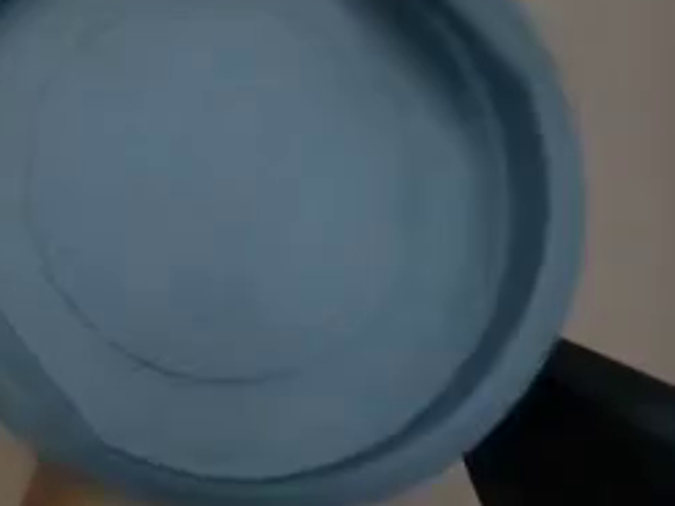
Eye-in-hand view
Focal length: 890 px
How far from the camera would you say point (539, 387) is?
9.3 centimeters
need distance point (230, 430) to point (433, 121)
3.6 centimeters
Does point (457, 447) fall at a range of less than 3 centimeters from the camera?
no
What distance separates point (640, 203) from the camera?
18.9 centimeters
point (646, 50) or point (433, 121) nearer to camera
point (433, 121)
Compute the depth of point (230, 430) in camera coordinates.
8.3 centimeters
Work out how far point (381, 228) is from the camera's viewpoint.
8.8 centimeters
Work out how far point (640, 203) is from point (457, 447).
11.8 centimeters
